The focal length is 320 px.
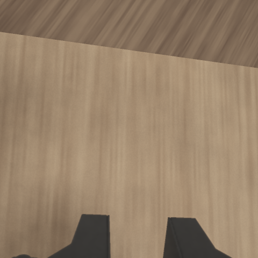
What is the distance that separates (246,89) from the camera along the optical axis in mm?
248

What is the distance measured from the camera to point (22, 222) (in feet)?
0.591

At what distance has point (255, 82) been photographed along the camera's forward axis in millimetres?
251

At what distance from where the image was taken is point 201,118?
0.758ft

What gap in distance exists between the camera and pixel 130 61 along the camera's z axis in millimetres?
220

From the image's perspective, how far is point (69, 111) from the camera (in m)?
0.200

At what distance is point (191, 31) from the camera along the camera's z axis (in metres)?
0.241

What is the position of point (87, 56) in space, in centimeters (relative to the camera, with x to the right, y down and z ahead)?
(-2.7, -4.7, 21.0)

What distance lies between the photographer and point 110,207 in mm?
199

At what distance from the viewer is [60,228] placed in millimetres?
187
